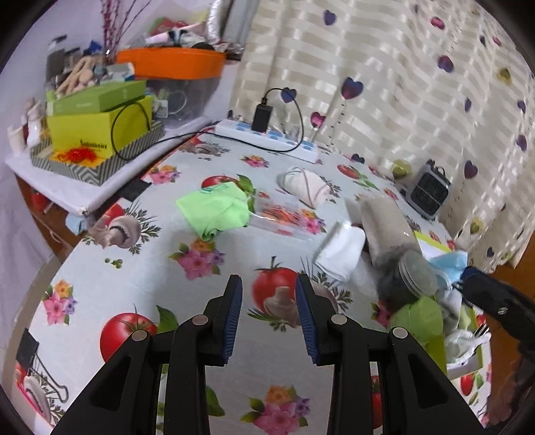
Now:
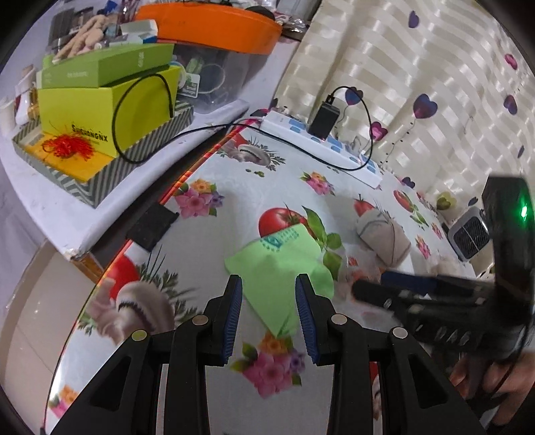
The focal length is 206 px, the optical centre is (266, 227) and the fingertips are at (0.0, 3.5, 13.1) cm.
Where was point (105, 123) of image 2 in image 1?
[105, 136]
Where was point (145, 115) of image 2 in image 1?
[130, 130]
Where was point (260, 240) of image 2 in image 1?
[199, 190]
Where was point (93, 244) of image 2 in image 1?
[98, 206]
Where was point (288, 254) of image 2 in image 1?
[216, 195]
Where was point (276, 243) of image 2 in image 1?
[208, 190]
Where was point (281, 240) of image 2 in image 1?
[213, 188]
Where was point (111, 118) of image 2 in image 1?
[110, 131]
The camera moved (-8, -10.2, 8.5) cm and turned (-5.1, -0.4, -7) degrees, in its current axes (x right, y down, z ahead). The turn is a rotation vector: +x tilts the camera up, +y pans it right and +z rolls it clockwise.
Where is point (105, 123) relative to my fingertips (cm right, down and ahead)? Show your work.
In image 1: (105, 136)
Lens distortion: too large to triangulate
Depth by eye ≈ 16.2 cm
Right of the camera ≈ -18.8 cm
Down from the camera ≈ -12.0 cm
Offset = (right, down, depth) - fingertips = (-18.8, -12.0, 16.2) - (0.0, 3.5, 13.1) = (-18.8, -15.5, 3.1) cm
Between the fingers? no
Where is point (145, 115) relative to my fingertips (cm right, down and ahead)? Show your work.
In image 1: (130, 130)
Lens distortion: too large to triangulate
Depth by eye ≈ 21.2 cm
Right of the camera ≈ -16.4 cm
Down from the camera ≈ -15.0 cm
Offset = (right, down, depth) - fingertips = (-16.4, -15.0, 21.2) - (0.0, 3.5, 13.1) = (-16.4, -18.5, 8.1) cm
Between the fingers? no
